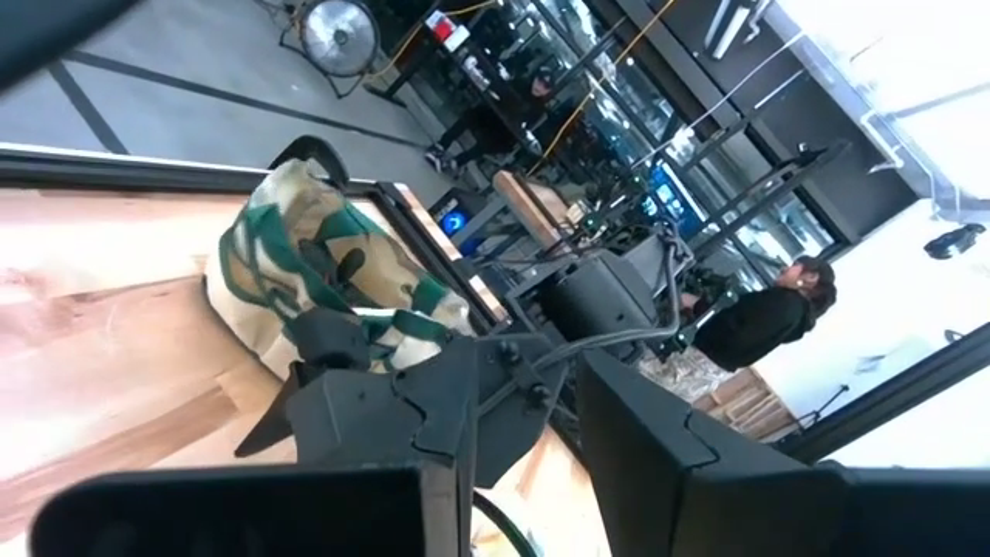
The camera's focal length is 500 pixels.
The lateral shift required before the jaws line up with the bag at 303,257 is 6.2 in to the left.
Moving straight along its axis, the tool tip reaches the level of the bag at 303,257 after 10.5 in.
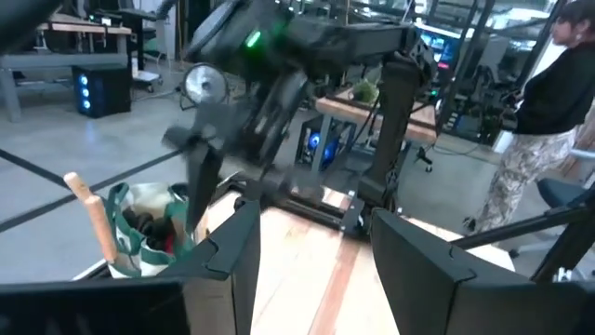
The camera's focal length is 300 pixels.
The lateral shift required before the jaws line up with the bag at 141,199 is 10.2 in to the left.
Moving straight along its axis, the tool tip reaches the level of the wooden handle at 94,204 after 8.6 in.
